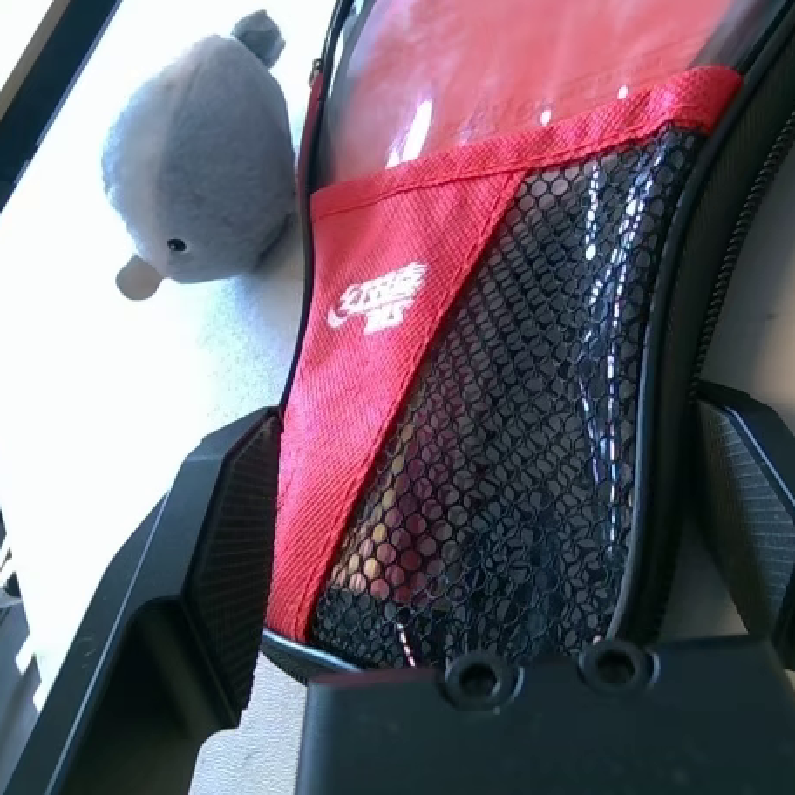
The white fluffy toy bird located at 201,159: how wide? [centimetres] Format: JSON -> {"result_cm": 6.0}
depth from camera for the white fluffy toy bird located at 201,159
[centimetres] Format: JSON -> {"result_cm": 21.3}
